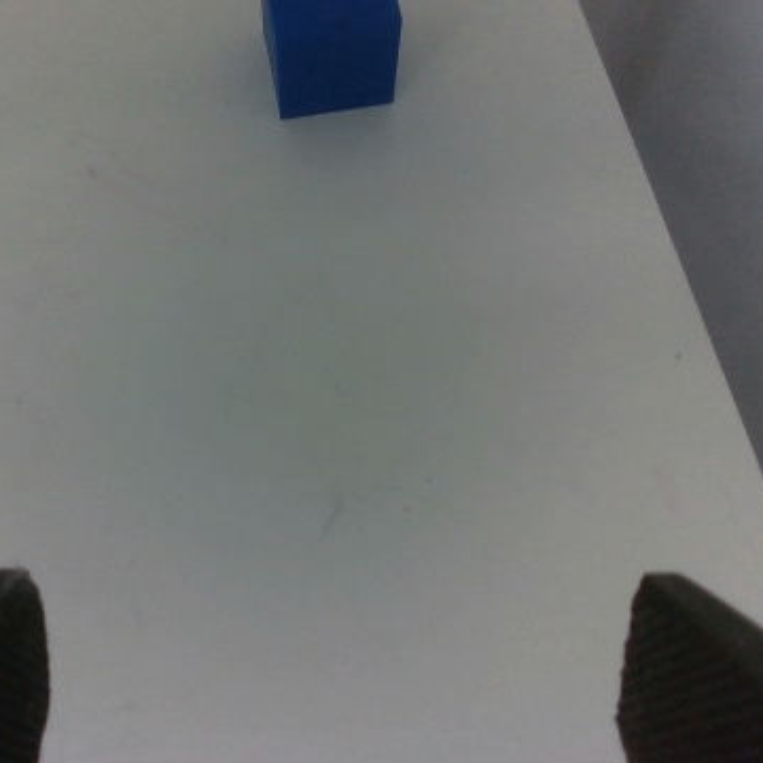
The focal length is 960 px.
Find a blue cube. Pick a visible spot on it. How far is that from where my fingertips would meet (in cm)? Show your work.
Where the fingertips would meet: pixel (329, 645), depth ≈ 11.9 cm
Blue cube: pixel (333, 39), depth ≈ 38.4 cm
Ahead = object depth - fingertip depth = 38.4 - 11.9 = 26.5 cm
Right of the fingertips ≈ 1.8 cm
Down from the fingertips ≈ -17.1 cm
Total distance = √(ahead² + right² + down²) = √(26.5² + 1.8² + (-17.1)²) = 31.6 cm
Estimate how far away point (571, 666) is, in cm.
32.9
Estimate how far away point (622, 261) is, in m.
0.389
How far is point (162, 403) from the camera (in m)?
0.375
